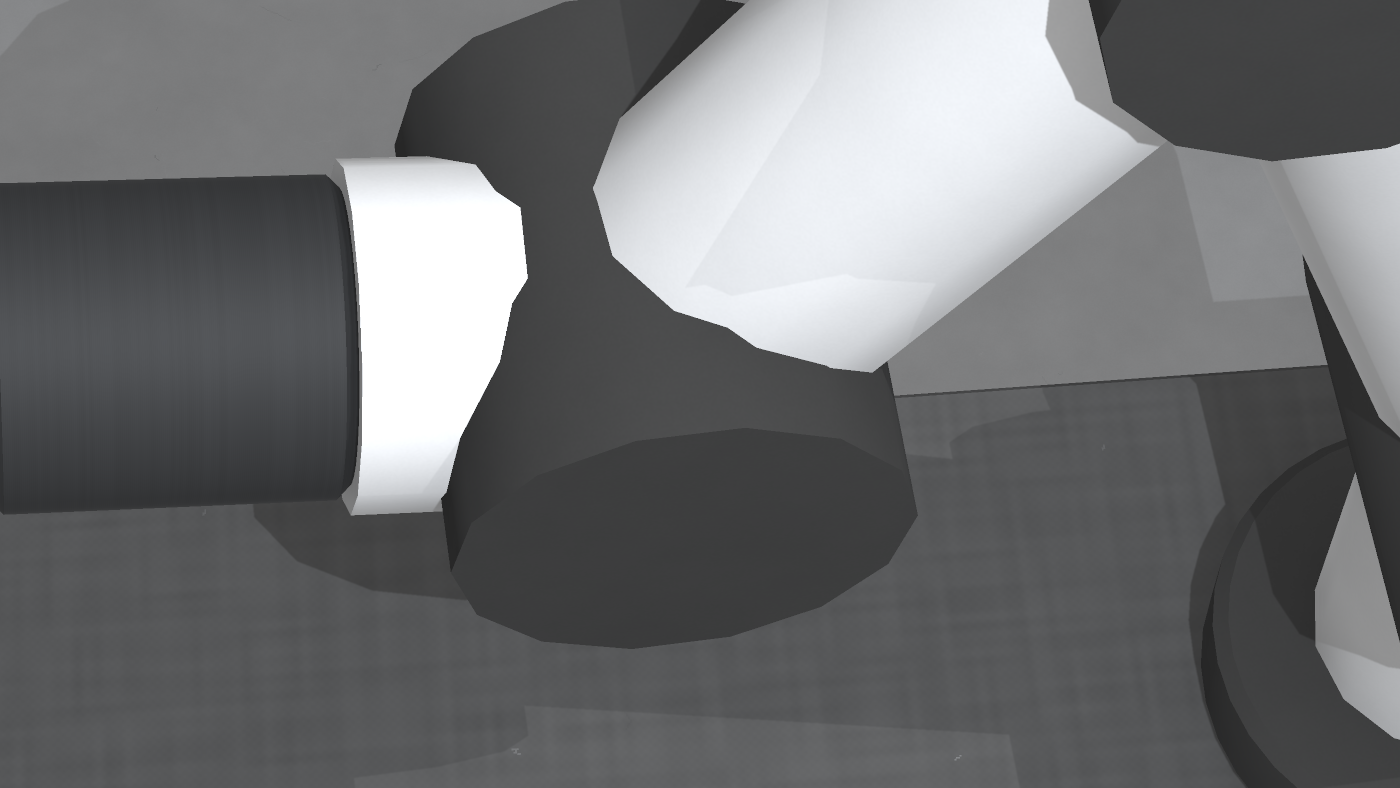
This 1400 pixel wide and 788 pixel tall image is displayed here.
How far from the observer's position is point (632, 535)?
85.7 centimetres

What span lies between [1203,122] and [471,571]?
20.3 cm

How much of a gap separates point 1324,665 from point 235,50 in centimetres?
119.5

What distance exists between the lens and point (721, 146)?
2.678 ft

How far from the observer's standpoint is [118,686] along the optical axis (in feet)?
3.772

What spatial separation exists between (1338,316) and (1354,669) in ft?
0.656

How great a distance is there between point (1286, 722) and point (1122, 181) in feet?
3.527

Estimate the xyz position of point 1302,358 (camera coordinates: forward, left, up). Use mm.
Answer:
(2110, -325, 19)

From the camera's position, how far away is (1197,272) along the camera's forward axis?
2.135 m

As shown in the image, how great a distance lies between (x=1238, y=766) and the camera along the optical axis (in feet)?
3.717

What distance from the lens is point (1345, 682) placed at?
3.636 feet

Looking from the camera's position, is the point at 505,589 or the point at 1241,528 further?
the point at 1241,528

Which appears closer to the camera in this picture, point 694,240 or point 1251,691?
point 694,240

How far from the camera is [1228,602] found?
1129 mm

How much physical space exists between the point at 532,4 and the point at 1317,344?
1.579 ft

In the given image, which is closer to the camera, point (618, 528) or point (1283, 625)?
point (618, 528)

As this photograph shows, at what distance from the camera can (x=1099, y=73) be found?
0.765m

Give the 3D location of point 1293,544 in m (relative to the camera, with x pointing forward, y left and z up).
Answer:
(1.138, -0.173, -0.044)

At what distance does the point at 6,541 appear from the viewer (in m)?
1.172

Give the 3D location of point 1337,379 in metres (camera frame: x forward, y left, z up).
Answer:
(1.010, -0.165, 0.004)

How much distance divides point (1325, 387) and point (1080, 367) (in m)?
0.901
